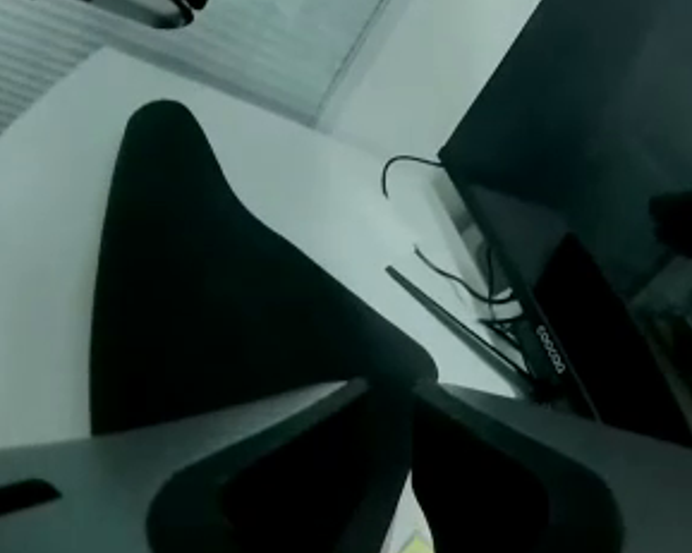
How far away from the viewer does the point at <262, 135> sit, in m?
0.50m.

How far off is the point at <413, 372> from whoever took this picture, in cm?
31cm.

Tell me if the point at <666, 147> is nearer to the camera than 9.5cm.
No.

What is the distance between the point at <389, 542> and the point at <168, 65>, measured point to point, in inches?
25in.

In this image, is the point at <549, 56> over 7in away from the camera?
Yes.

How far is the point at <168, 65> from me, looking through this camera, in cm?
47cm.

